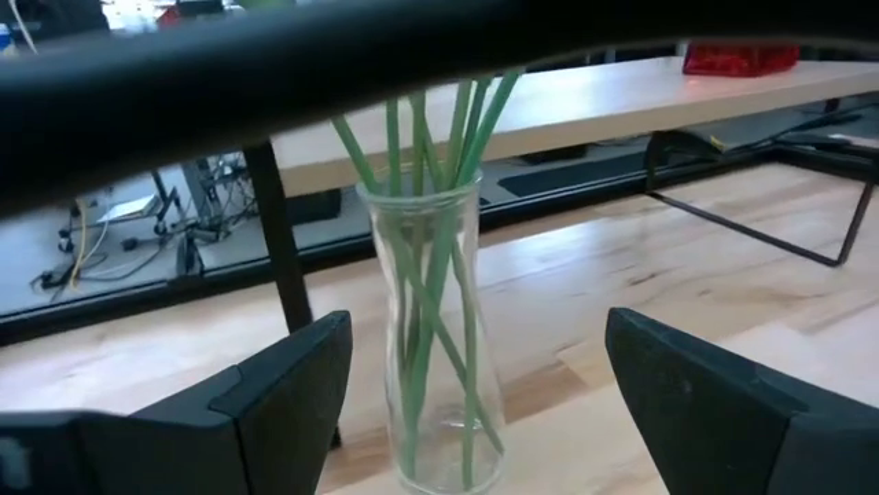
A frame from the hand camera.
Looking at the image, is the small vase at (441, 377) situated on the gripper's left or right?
Easy: left.

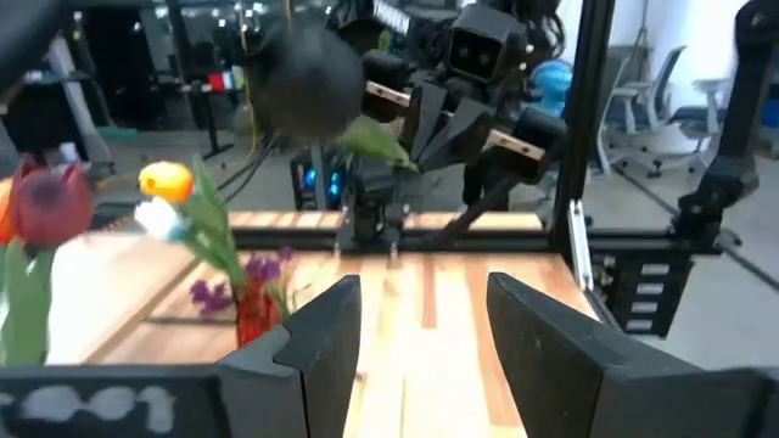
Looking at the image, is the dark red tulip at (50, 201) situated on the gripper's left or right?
Easy: left.

